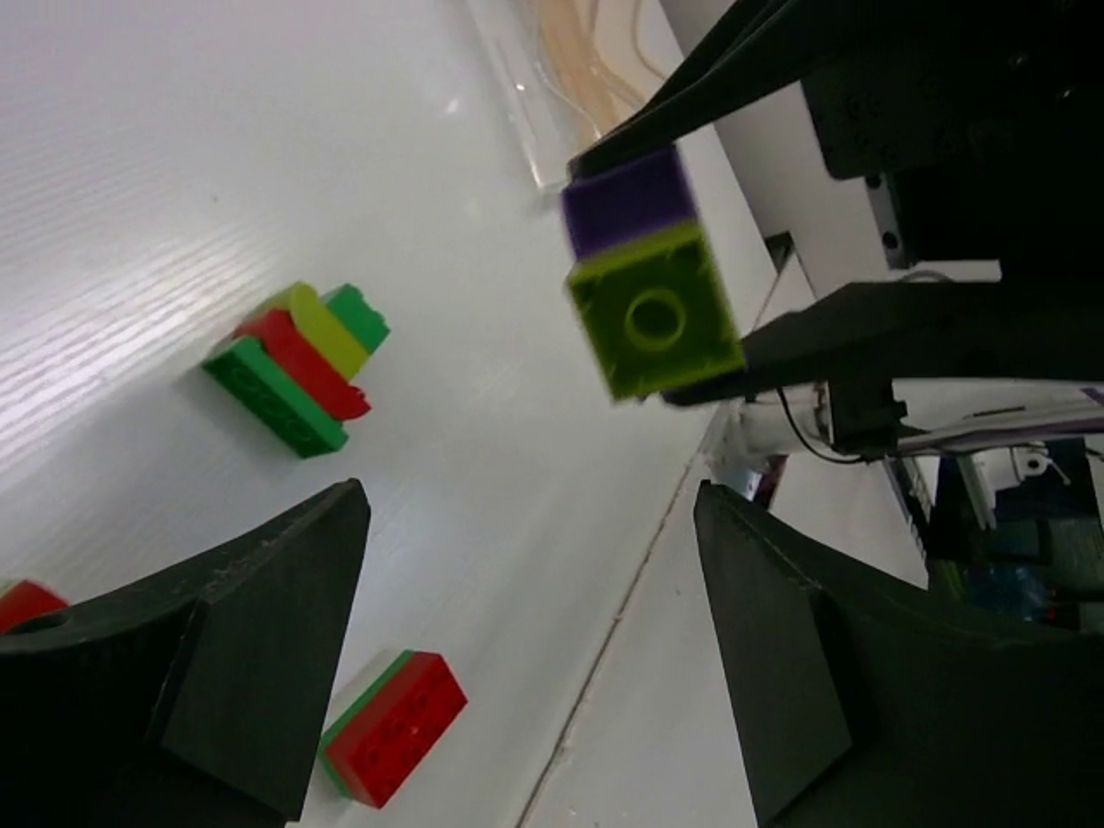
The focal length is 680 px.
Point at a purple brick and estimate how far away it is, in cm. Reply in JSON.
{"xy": [618, 206], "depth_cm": 16.3}
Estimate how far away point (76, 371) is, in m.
0.258
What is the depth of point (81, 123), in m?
0.273
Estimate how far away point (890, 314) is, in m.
0.176
